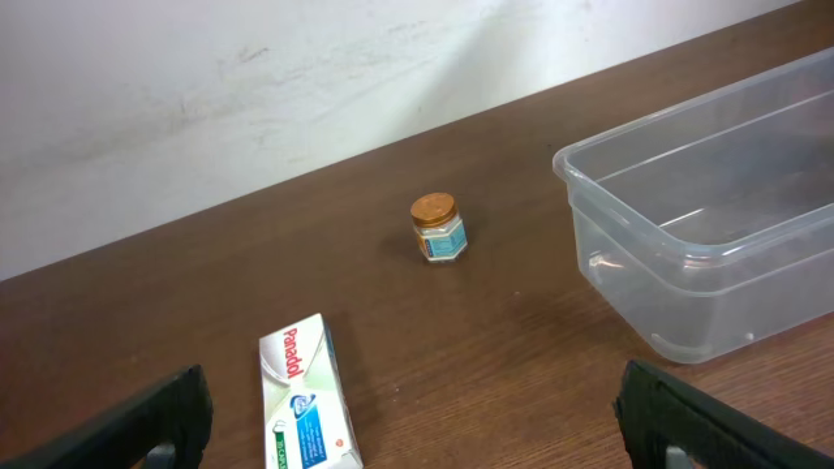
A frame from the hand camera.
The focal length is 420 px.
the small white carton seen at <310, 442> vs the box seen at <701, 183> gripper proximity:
small white carton
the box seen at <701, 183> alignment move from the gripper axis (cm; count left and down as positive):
[-22.2, 3.5]
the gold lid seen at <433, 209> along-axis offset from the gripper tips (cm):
27.0
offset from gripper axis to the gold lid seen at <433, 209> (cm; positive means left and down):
[-1.3, 6.9]
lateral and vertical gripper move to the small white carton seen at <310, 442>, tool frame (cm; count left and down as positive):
[6.1, 14.1]
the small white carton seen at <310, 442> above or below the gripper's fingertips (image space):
below
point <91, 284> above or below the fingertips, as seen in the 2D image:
above
